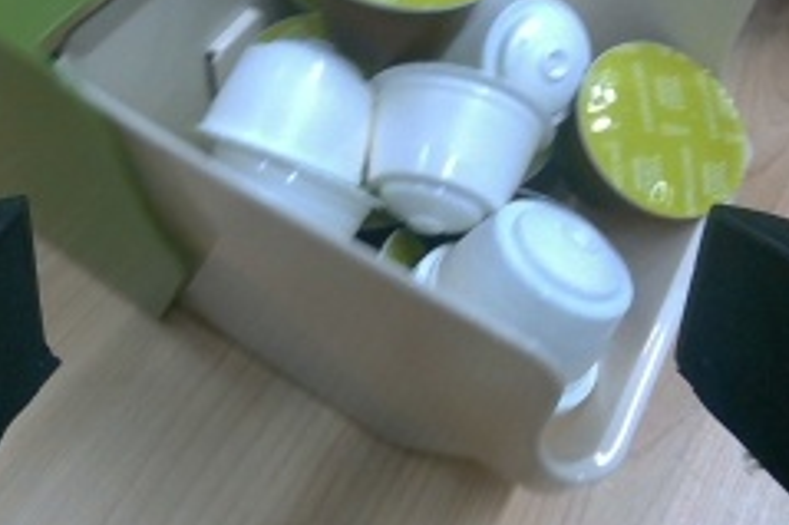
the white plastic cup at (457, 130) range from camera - 179 millimeters
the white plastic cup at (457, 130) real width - 41 millimeters
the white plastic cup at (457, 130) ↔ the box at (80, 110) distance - 90 millimeters
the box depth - 153 millimeters
